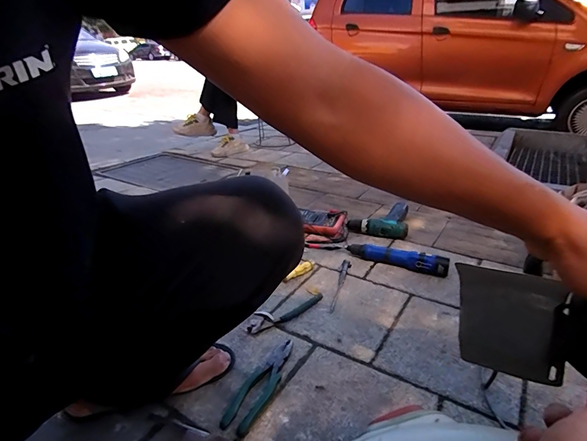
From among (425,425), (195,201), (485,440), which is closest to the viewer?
(485,440)

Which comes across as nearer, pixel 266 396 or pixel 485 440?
pixel 485 440

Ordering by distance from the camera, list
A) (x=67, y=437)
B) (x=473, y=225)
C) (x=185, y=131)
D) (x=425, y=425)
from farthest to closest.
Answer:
(x=185, y=131) → (x=473, y=225) → (x=67, y=437) → (x=425, y=425)

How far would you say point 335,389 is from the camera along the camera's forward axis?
61.4cm

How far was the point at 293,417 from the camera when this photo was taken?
1.873 feet

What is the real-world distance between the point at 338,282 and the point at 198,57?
698 millimetres

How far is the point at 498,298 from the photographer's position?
14.95 inches

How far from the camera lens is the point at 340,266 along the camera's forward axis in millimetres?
947

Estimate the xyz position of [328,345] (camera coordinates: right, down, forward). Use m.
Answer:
(0.071, 0.249, 0.702)

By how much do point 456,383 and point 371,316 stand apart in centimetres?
21.7

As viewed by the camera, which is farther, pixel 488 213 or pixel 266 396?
pixel 266 396

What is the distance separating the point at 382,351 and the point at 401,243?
0.45 m

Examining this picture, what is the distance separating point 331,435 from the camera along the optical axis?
539 mm

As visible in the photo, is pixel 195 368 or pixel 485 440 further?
pixel 195 368

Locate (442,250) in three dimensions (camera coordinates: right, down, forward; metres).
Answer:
(0.432, 0.085, 0.992)

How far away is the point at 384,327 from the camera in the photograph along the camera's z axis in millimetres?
737

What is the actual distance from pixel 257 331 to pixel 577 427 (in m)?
0.62

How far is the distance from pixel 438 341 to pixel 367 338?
0.465 ft

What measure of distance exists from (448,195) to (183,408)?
1.791ft

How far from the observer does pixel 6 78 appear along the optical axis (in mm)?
191

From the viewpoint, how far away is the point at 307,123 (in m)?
0.30

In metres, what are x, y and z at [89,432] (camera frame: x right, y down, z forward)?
(-0.316, 0.329, 0.576)

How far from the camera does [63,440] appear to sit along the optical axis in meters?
0.56
